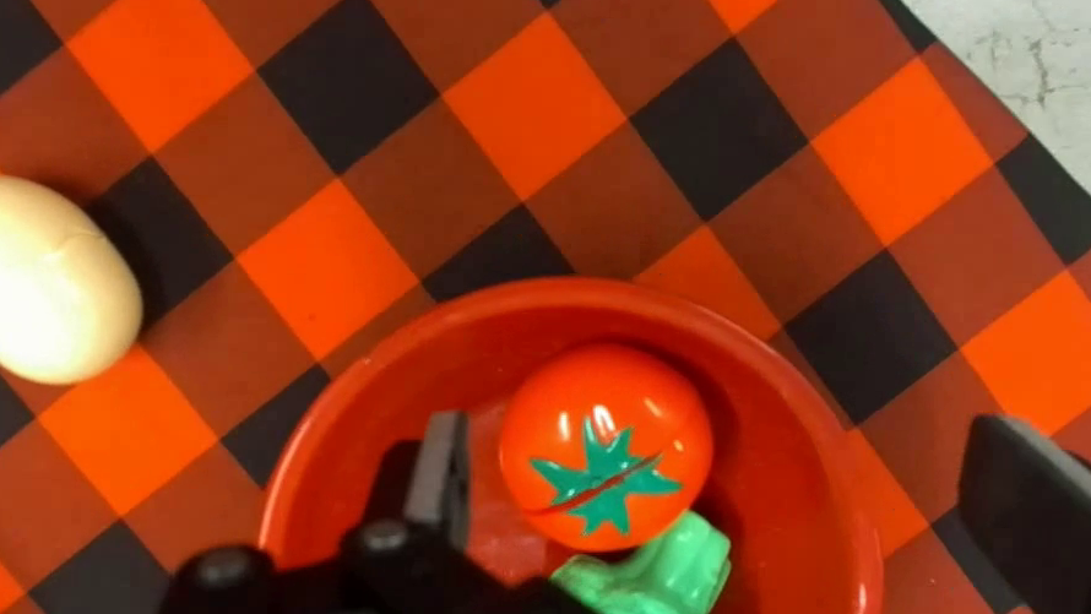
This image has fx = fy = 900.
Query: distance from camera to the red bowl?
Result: Around 24.2 cm
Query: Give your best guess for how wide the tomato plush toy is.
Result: Around 5.8 cm
